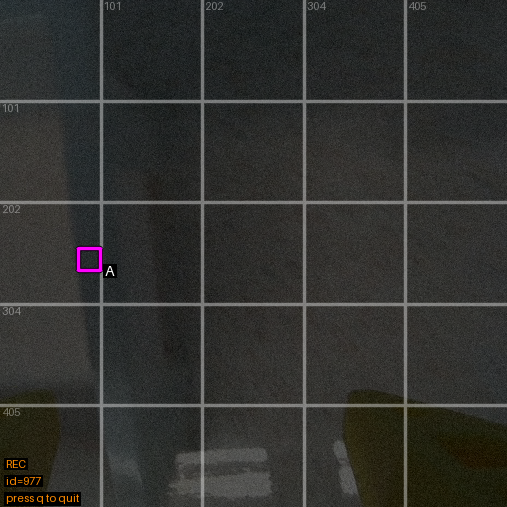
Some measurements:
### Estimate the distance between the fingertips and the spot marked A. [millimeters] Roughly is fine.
42

